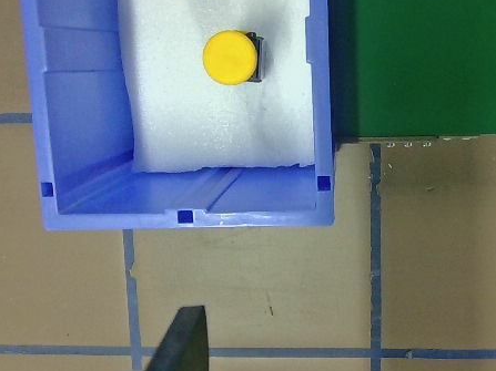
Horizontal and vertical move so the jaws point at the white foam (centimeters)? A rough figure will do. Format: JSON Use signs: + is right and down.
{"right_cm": -12, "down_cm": -3}
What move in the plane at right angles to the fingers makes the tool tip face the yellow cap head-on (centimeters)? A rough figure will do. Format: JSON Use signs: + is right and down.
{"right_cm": -8, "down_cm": -9}
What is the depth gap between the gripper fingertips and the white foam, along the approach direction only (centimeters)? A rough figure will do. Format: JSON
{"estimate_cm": 29}
